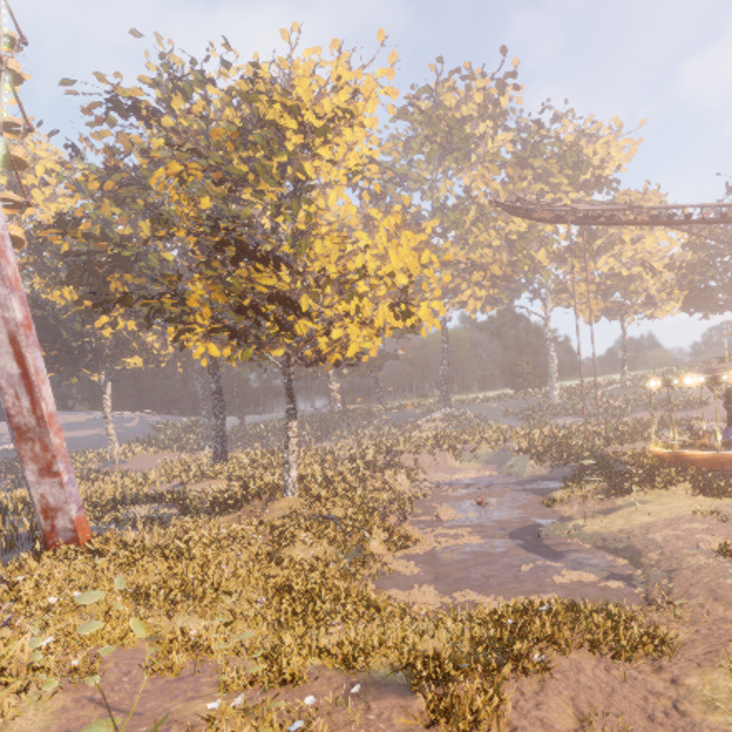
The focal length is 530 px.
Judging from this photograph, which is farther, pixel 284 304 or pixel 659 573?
pixel 284 304

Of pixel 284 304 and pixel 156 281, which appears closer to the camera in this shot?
pixel 284 304

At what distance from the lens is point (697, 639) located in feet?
32.9

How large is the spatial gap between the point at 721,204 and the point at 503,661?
104ft

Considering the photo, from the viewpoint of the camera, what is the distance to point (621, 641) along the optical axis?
380 inches

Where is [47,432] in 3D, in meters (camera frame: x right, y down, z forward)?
(-10.75, 2.27, 17.21)

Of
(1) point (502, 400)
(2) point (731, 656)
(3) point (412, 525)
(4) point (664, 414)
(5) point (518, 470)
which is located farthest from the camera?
(1) point (502, 400)

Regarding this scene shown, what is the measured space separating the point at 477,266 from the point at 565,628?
5192cm

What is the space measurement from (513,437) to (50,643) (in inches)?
1493

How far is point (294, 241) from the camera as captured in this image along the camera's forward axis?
727 inches

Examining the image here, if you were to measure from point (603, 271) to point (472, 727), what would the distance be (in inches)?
2608

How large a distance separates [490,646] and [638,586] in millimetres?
6473

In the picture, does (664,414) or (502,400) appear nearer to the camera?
(664,414)

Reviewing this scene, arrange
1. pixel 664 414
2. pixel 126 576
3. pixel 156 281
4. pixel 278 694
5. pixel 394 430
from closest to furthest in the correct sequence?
pixel 278 694 < pixel 126 576 < pixel 156 281 < pixel 664 414 < pixel 394 430

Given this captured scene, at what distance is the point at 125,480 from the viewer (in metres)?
36.3

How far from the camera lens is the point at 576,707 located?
7655 millimetres

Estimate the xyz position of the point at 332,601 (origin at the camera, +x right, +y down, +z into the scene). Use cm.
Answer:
(-89, 623, 1343)

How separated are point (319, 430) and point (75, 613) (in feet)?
188

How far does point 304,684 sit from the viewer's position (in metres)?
8.63

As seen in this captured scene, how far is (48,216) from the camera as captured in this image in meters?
63.3

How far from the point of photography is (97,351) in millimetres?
51054

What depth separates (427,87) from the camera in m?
60.8

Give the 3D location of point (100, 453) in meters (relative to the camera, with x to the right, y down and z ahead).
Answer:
(-31.53, 10.54, 60.62)
